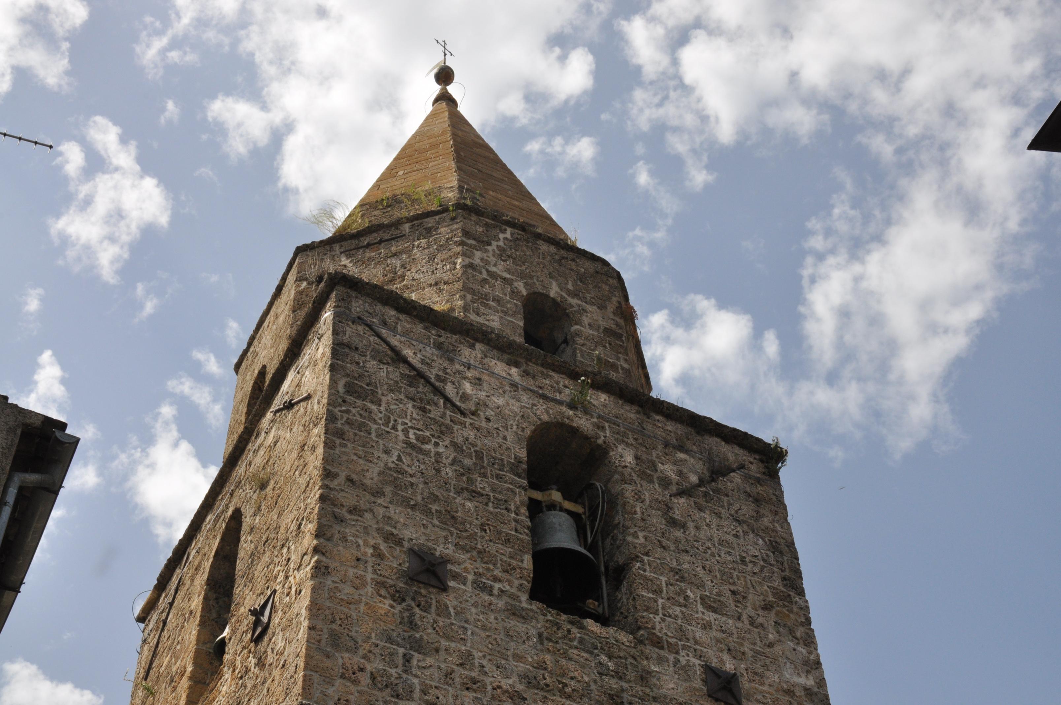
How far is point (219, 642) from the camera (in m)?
9.711
